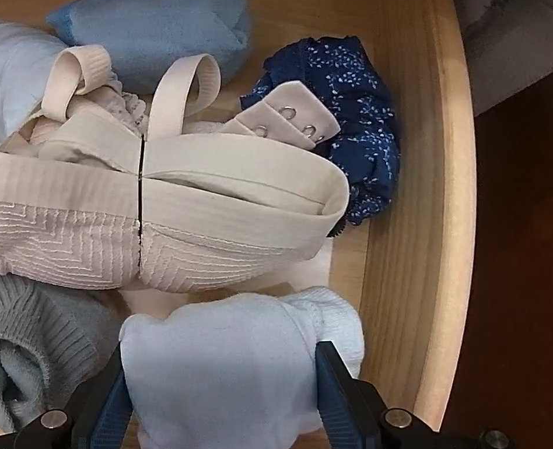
Q: Estimate the camera's range to the wooden drawer at column 420, row 106. Measure in inches. Format: JSON
A: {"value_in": 9}
Q: How far does the point at column 102, row 294 lie from the point of view of this shot? Measure in inches. Format: JSON
A: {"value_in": 10}
Q: Hey, which is nearer the camera, the point at column 247, row 210 or the point at column 371, row 117? Format: JSON
A: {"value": "point at column 247, row 210"}
Q: More than 14 in between the camera and the point at column 24, row 417? Format: JSON
A: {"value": false}
Q: Quick one: depth of the point at column 263, row 267? Measure in inches. Format: JSON
A: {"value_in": 9}
Q: What distance separates the point at column 411, row 272 from the camera? Measure in inches. Format: JSON
A: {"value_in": 9}
Q: What's the range from the camera to the point at column 435, row 237? Measure in inches. Format: JSON
A: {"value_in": 8}
Q: Give the 3D distance separating the point at column 435, row 237 and the point at column 371, row 117. Measure in inches. Format: JSON
A: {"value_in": 4}
